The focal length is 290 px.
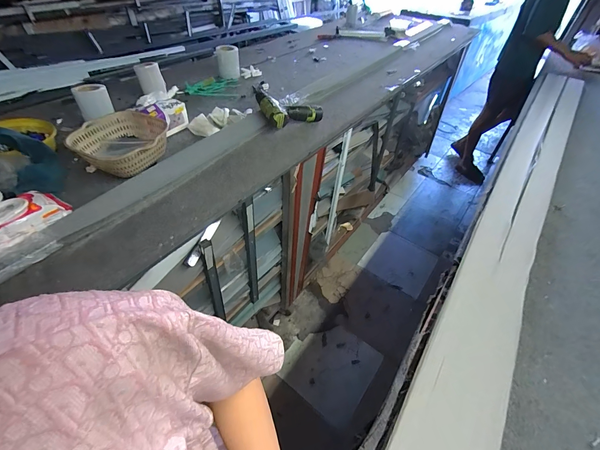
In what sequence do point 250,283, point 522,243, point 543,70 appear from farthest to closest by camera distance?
1. point 543,70
2. point 250,283
3. point 522,243

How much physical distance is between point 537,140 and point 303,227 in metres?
0.935

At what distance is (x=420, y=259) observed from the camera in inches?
74.69

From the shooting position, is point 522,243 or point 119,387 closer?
point 119,387

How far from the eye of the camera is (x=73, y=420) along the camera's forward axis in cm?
14.1

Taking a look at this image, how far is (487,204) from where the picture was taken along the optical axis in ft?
2.750

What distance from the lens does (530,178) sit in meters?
0.924

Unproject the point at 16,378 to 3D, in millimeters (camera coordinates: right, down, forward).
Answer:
(-128, 69, 130)

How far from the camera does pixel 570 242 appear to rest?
76.4cm

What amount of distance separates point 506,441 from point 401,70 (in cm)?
149.0

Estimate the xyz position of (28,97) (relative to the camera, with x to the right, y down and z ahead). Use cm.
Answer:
(-115.5, -54.0, 122.8)

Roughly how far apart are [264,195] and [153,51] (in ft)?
5.305

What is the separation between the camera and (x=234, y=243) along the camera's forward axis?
0.857 metres

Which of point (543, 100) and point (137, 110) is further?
point (543, 100)

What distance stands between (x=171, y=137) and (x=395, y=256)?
1577 millimetres

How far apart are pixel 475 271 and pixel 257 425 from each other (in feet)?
1.866

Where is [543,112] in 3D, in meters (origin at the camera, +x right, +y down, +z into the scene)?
(1.049, -0.486, 1.247)

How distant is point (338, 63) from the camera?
56.05 inches

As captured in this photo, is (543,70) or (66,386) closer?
(66,386)

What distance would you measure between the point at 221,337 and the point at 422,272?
5.865ft

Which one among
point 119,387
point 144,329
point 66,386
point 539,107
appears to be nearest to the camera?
point 66,386

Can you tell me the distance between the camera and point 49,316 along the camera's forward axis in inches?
5.98

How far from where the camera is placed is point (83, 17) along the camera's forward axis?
150.6 cm
